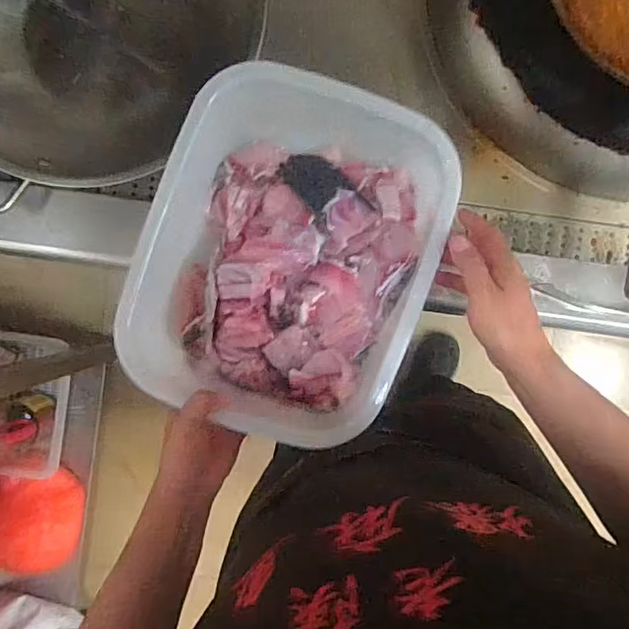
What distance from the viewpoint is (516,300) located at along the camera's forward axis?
1.434ft

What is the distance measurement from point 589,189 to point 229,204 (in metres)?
0.432

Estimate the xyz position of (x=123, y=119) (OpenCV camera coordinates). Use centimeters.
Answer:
(-25.3, -25.9, 70.4)

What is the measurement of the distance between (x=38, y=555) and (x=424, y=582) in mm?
1230

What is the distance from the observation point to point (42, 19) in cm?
64.5

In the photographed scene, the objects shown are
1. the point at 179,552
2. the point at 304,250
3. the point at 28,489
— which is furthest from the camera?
the point at 28,489

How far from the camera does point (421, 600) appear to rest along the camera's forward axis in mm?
242

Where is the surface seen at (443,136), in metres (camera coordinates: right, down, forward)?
(0.121, -0.167, 0.498)

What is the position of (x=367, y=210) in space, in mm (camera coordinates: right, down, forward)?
(56, -110, 559)

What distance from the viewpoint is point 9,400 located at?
1117mm

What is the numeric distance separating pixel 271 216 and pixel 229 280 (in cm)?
8.1

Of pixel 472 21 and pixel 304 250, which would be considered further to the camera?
pixel 472 21

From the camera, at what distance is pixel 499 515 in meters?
0.322

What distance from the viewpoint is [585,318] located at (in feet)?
2.019

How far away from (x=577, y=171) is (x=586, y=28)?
15.3cm

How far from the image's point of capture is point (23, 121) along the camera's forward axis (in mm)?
664

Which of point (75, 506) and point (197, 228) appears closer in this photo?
point (197, 228)

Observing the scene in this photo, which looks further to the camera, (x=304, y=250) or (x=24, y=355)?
(x=24, y=355)

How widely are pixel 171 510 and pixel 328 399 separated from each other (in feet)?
0.607

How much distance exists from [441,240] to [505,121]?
0.795 feet

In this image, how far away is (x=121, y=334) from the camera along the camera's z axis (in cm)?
49.9

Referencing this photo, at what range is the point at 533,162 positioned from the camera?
2.158 ft

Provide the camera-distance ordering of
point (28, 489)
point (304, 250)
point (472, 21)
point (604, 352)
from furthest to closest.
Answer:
point (604, 352)
point (28, 489)
point (472, 21)
point (304, 250)
